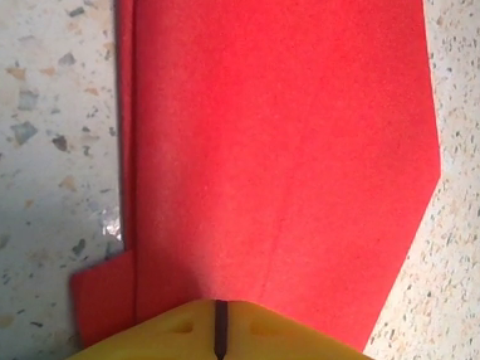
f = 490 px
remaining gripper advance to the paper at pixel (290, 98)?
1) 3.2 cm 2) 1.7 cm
1) 3.2 cm

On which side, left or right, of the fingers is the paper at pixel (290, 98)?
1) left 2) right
2) right

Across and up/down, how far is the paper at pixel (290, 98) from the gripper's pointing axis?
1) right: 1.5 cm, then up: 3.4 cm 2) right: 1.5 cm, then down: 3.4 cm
1) right: 1.5 cm, then up: 3.4 cm

